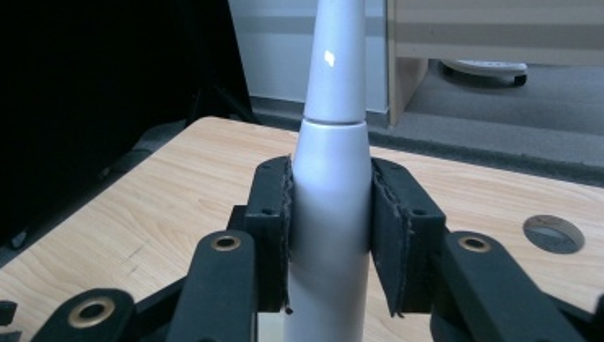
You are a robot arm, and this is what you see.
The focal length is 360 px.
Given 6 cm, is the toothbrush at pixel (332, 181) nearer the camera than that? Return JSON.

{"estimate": false}

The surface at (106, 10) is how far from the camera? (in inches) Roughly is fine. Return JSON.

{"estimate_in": 44}

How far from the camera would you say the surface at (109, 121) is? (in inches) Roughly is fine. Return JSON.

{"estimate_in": 48}

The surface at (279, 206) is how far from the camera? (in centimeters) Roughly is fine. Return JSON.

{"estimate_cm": 8}

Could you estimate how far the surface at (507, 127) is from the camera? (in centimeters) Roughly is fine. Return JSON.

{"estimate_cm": 141}

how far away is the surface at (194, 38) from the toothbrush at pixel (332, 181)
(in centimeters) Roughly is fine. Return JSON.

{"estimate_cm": 128}

